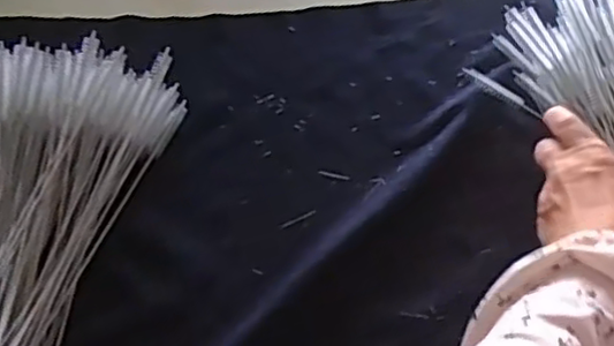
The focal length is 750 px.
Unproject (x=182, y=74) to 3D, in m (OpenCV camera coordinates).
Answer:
(-0.091, -0.074, 0.579)

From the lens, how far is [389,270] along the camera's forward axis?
47.8cm

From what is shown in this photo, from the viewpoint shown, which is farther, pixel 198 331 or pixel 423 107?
pixel 423 107

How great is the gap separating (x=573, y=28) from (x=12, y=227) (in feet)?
1.354

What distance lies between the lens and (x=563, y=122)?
1.539 ft

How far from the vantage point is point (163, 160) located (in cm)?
54.2

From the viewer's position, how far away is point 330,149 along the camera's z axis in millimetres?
542

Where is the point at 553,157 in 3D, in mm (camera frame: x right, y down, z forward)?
(159, -10, 467)

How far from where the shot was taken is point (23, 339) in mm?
463

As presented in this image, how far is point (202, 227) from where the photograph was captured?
515 millimetres

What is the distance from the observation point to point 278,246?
506 mm

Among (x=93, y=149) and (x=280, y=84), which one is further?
(x=280, y=84)

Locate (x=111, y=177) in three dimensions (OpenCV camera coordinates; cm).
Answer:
(-12.7, 0.2, 51.9)

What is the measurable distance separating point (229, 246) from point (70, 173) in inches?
4.43

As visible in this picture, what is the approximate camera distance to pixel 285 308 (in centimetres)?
47.0

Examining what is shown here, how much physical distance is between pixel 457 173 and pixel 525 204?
0.054 metres

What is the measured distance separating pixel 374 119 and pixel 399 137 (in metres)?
0.025

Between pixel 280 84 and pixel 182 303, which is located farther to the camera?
pixel 280 84

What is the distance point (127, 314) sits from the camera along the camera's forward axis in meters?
0.484

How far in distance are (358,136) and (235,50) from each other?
125 mm

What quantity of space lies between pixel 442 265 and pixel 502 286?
84mm
